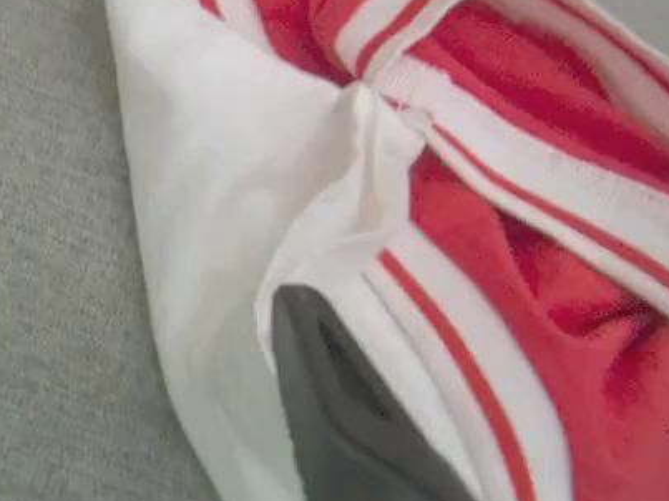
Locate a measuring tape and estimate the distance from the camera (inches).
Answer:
not in frame
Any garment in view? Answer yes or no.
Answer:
yes
